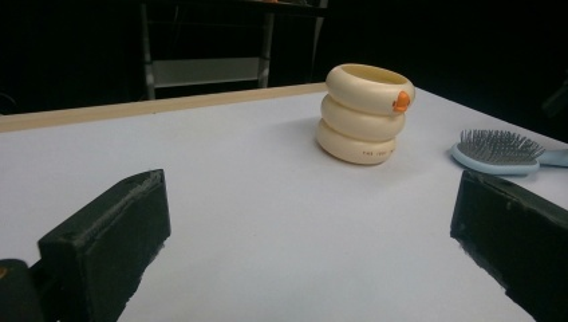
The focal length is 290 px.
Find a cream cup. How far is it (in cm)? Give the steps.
Location: (370, 89)
Edge pixels: (326, 78), (413, 100)
Span in the image = √((413 − 326)² + (100 − 78)²) = 90 px
Real span ≈ 9.8 cm
Depth = focal length × real span / span in the image = 290 × 9.8 / 90 = 31.6 cm
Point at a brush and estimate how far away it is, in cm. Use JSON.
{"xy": [497, 152], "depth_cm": 38.5}
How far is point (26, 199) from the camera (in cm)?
23.3
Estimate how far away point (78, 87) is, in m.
1.250
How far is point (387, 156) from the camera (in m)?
0.353
